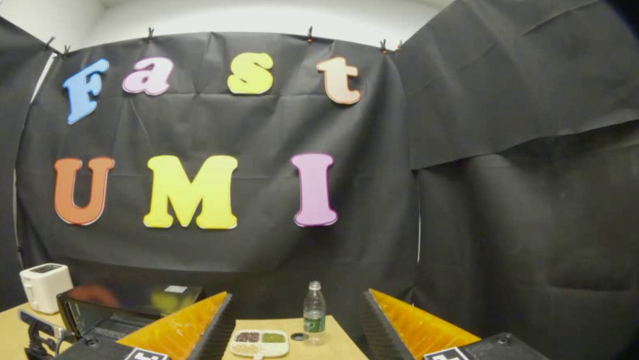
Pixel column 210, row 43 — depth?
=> 104.4 centimeters
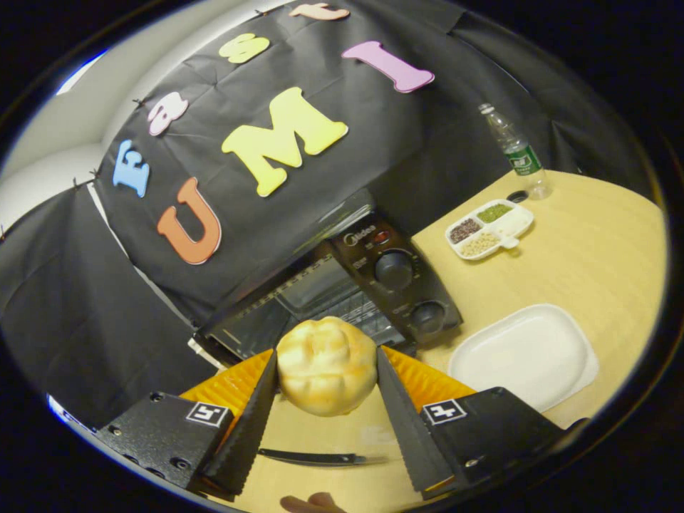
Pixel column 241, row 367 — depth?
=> 10.8 centimeters
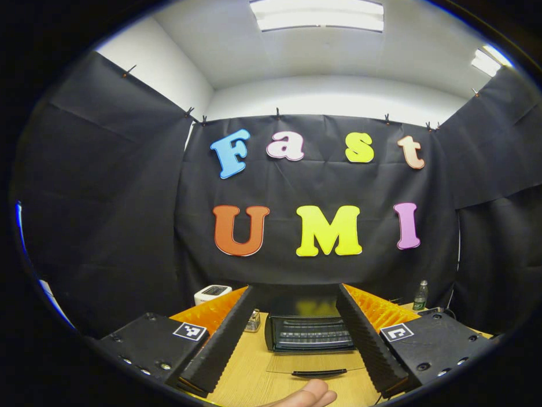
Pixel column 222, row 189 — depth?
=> 99.9 centimeters
